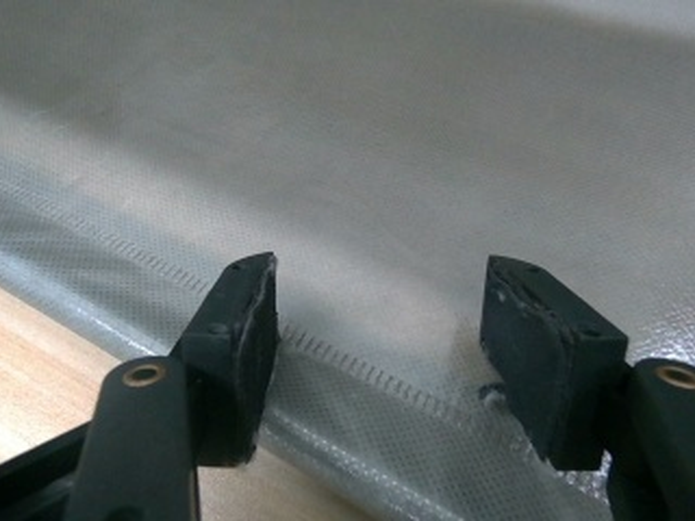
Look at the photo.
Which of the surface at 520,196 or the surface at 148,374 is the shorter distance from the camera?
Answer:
The surface at 148,374
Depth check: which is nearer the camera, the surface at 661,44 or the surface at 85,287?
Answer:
The surface at 85,287
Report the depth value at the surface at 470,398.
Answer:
92 millimeters
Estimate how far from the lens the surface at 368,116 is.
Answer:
161 millimeters
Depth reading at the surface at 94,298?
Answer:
106 millimeters
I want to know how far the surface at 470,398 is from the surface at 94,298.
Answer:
84 millimeters
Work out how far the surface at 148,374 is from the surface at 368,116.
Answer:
122 millimeters
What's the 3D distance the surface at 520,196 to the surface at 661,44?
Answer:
104 millimeters
